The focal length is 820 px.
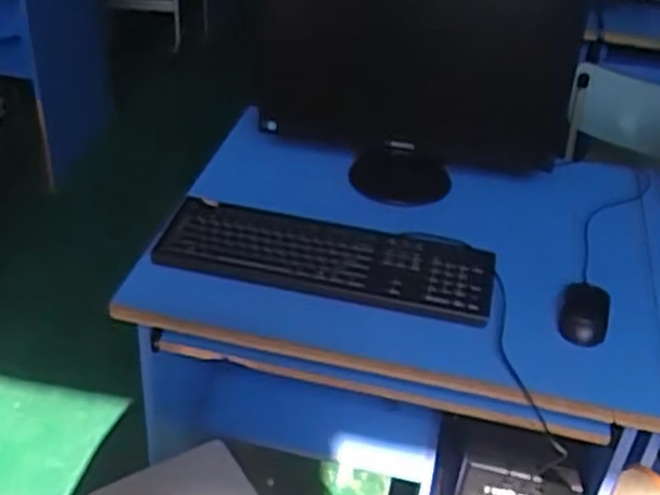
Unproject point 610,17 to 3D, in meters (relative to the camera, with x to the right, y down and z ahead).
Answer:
(0.770, -0.629, 2.274)

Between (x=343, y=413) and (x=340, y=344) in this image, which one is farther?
(x=343, y=413)

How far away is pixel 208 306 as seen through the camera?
1.070 metres

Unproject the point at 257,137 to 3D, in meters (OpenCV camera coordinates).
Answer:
(-0.124, -0.188, 1.412)

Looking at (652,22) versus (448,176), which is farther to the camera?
(652,22)

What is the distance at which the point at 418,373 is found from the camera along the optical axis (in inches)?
40.78

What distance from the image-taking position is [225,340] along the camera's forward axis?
3.543ft

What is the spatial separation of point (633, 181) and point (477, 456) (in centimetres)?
55.5

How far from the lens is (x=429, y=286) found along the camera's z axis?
1.125 meters

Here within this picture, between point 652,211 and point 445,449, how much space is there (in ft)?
1.843

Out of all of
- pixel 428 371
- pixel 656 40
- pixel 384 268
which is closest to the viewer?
pixel 428 371

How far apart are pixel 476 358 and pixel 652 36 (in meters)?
1.595

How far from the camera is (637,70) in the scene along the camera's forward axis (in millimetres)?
2230

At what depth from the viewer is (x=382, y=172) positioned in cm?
136.3

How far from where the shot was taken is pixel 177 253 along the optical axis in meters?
1.164

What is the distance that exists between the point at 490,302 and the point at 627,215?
1.350 feet

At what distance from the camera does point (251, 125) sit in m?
1.466

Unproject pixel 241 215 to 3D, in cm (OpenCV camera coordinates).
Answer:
(-13.3, -4.8, 124.0)

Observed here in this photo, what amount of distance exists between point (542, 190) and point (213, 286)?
60.6 cm

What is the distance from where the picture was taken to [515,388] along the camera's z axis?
1033 mm

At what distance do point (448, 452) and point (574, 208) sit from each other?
501 millimetres

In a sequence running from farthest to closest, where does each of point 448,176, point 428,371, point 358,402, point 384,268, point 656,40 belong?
point 656,40 → point 358,402 → point 448,176 → point 384,268 → point 428,371

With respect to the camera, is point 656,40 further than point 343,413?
Yes
